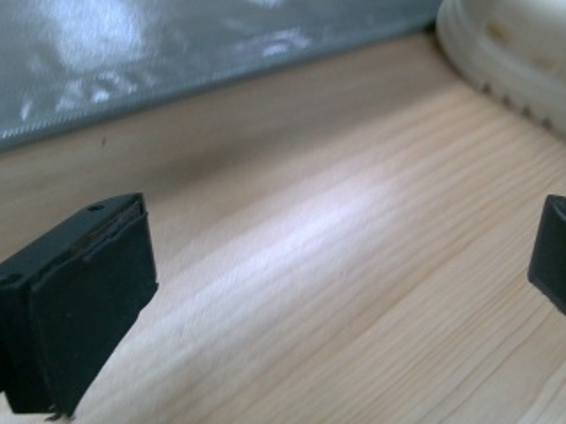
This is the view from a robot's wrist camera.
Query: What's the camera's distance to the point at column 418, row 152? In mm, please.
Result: 218
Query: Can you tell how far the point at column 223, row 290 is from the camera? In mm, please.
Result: 162
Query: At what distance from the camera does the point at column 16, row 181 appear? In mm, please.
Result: 174
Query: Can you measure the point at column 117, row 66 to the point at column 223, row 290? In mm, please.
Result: 137
